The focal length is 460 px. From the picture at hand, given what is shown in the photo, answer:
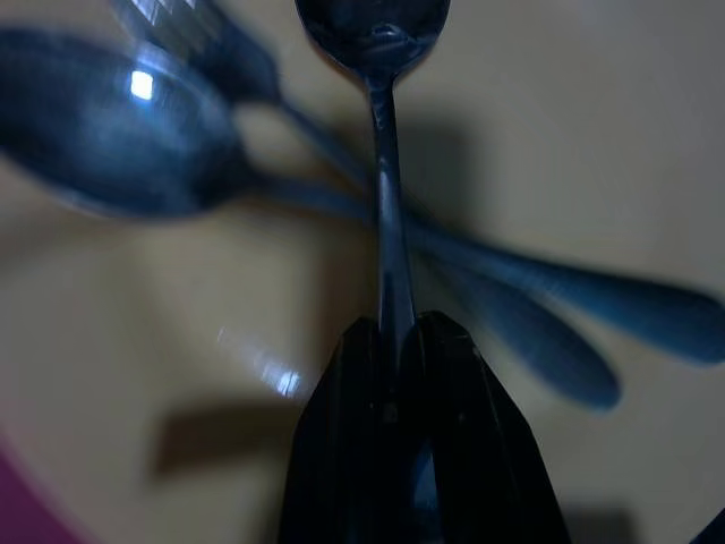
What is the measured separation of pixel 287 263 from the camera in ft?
0.383

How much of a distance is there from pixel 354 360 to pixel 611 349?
7.6cm

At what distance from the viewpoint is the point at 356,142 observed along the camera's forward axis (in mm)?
114

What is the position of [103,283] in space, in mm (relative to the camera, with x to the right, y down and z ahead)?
(-60, 4, 106)

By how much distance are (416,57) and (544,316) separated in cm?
7.3

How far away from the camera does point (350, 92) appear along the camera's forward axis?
4.57 inches

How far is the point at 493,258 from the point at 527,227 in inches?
0.57

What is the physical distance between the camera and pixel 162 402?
10.3 cm

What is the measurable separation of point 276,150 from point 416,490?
0.082 meters

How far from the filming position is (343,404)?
7.5 centimetres

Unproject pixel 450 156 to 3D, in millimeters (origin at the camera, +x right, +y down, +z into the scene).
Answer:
(23, -30, 123)

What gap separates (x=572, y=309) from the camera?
118mm

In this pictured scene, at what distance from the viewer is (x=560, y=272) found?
0.124 meters

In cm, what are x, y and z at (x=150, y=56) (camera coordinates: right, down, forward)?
(-4.8, -4.8, 10.3)

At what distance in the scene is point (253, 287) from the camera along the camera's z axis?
117mm

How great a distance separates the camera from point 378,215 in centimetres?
10.9

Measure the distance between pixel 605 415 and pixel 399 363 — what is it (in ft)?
0.195
